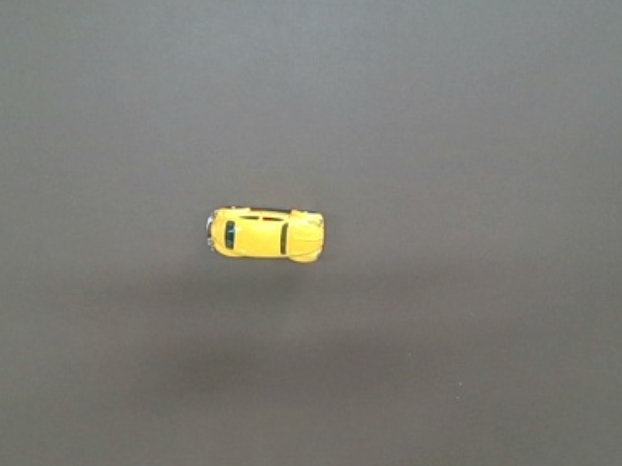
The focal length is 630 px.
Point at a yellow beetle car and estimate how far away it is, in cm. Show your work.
Location: (242, 233)
Endpoints: (206, 230), (322, 237)
Span in pixels = √((322 − 206)² + (237 − 230)²) = 116 px
Actual span ≈ 10.8 cm
Distance = focal length × actual span ÷ span in pixels = 630 × 10.8 ÷ 116 = 58.7 cm
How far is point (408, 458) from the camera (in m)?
0.649
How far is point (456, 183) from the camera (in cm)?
59.1
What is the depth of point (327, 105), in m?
0.578
